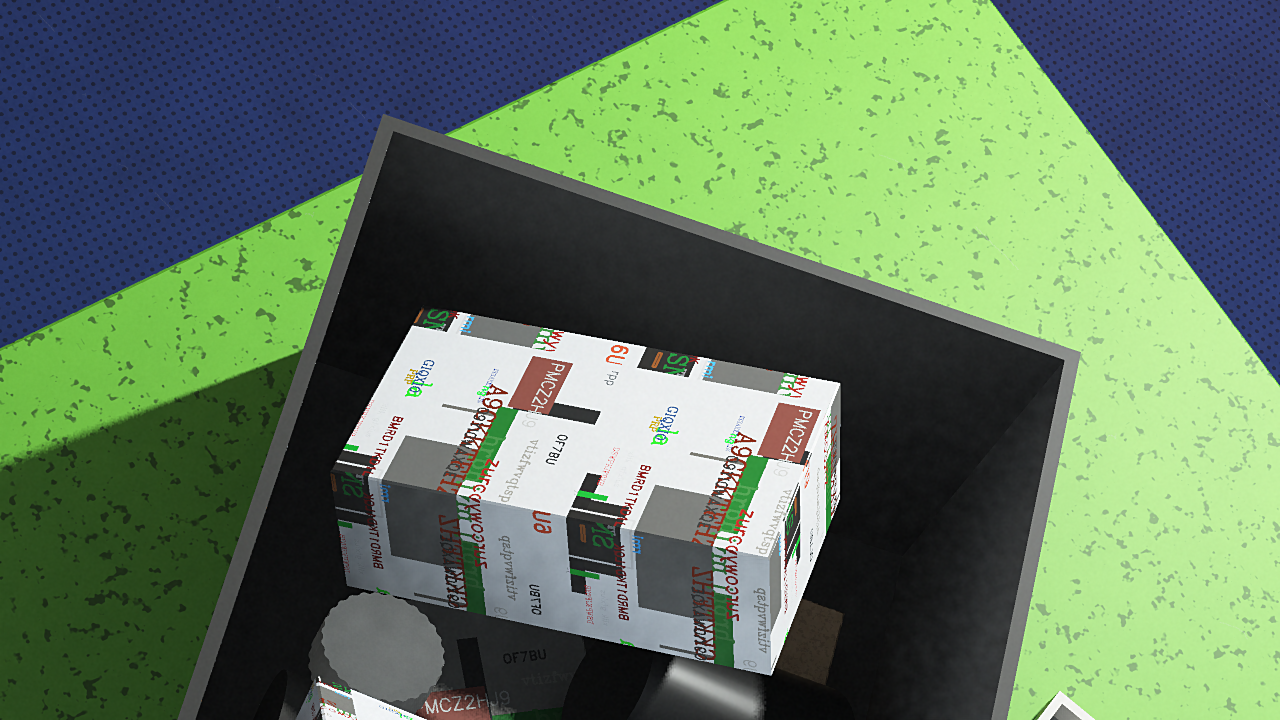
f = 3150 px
Query: how far apart the spot at pixel (72, 426) and the box at (591, 487)
In meters, please.
Result: 0.31 metres
Query: For this image, determine the depth of the box at (591, 487). In meters, please.
Result: 1.21 metres
Query: What's the z-distance of the spot at pixel (234, 174) from the camera, in meters?
Result: 2.42 metres
Query: how far apart the spot at pixel (740, 62) and the cap at (379, 650)
In meters, please.
Result: 0.45 metres
Query: What's the depth to the spot at pixel (718, 716), in meters?
Result: 1.31 metres
